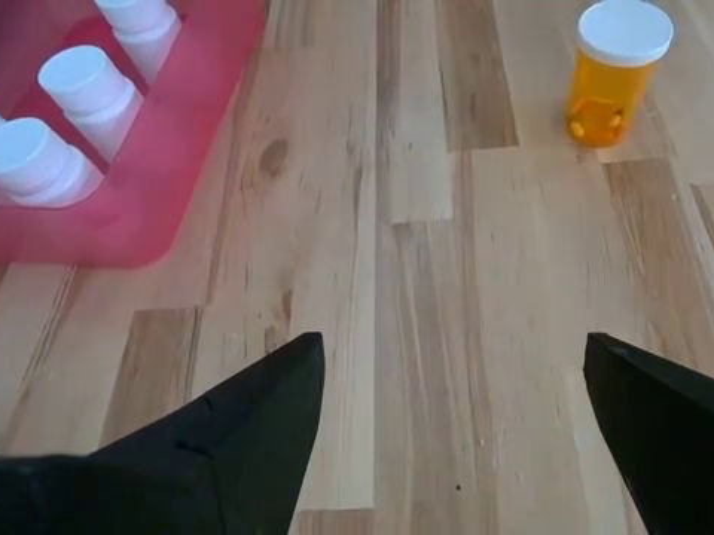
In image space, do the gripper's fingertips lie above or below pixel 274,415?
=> In the frame, the gripper's fingertips are above pixel 274,415.
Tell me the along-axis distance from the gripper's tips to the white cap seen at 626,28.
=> 17.0 centimeters along the approach axis.
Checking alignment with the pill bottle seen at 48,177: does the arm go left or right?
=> Left.
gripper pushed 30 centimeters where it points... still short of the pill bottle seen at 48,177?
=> no
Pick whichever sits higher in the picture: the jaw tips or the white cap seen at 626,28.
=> In the picture, the white cap seen at 626,28 appears higher than the jaw tips.
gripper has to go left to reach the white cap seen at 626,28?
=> no
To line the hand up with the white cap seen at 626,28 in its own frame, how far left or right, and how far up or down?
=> Shift 9.6 centimeters to the right and 8.4 centimeters up.
